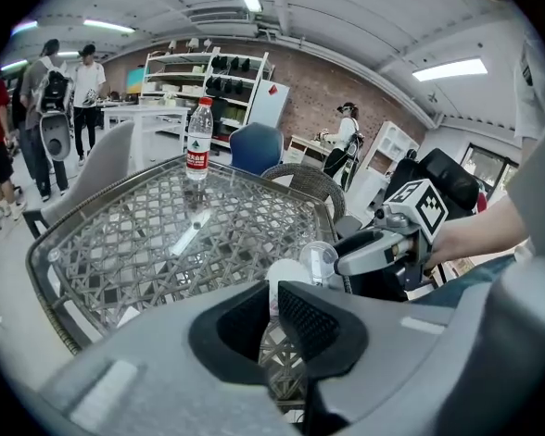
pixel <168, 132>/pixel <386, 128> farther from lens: Pixel <168, 132>
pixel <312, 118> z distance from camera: 8.3 ft
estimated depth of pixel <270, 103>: 6.6 ft
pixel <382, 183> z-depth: 8.0 ft
